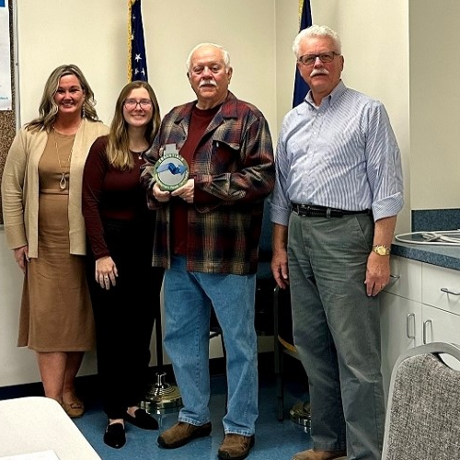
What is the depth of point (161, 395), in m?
3.895
